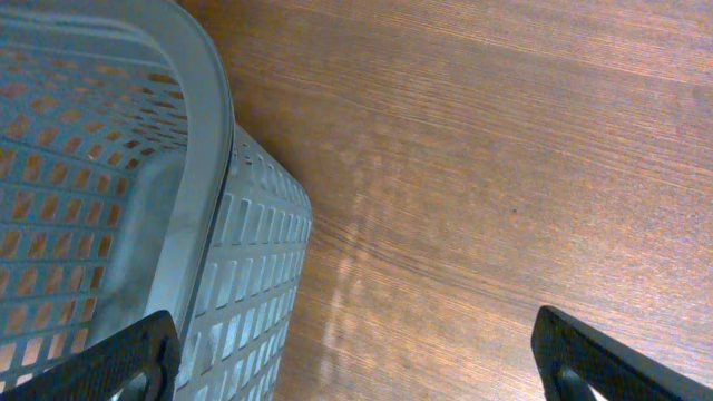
Determine if the end effector, advanced 60 centimetres along its pointing direction, would still be short of the grey perforated plastic basket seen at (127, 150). (Y/N)
N
Is the grey perforated plastic basket positioned to the left or right of the gripper in this frame?
left
